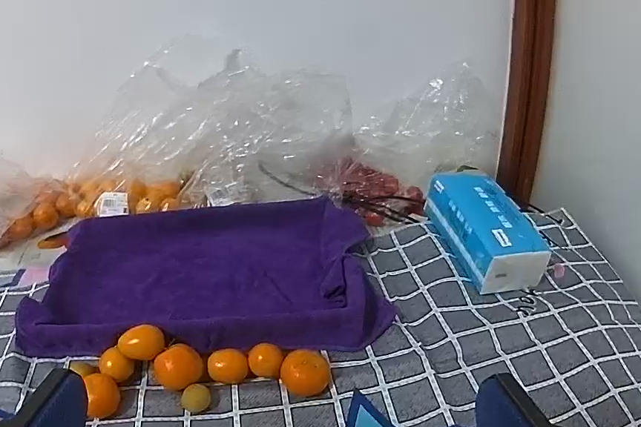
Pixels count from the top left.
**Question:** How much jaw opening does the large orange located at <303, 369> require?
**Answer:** 0.042 metres.

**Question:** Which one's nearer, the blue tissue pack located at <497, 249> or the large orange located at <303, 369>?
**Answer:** The large orange.

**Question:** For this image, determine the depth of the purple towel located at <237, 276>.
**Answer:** 0.511 metres.

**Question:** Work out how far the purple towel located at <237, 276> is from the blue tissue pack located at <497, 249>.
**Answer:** 0.282 metres.

